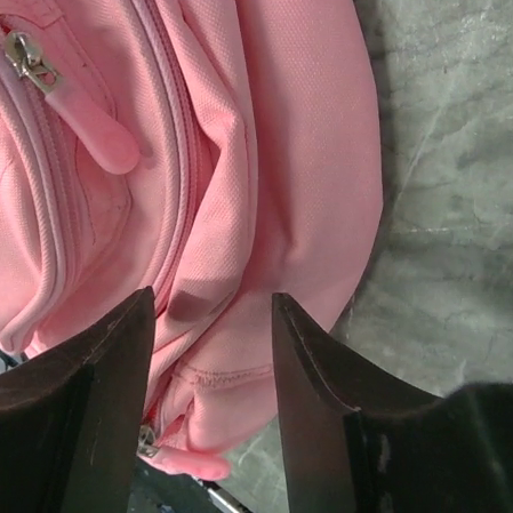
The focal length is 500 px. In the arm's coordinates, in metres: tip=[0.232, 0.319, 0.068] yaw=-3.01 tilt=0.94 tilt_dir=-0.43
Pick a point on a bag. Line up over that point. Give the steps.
Bag: at (102, 121)
Spot straight below the gripper: (211, 298)
Error right in the picture ≈ -0.028 m
Error up in the picture ≈ 0.051 m
Picture right, in the arm's axes = (cos(yaw), sin(yaw)) = (cos(-3.01), sin(-3.01)) = (-0.991, -0.131)
Picture up, in the arm's axes = (-sin(yaw), cos(yaw)) = (0.131, -0.991)
Move = error right * picture right + error up * picture up = -0.028 * (-0.991, -0.131) + 0.051 * (0.131, -0.991) = (0.034, -0.047) m
Goal = tip + move = (0.232, 0.319) + (0.034, -0.047) = (0.266, 0.272) m
Length of the move = sqrt(0.034^2 + (-0.047)^2) = 0.058 m
Lined up already (within 0.02 m)? 0.058 >= 0.02, so no
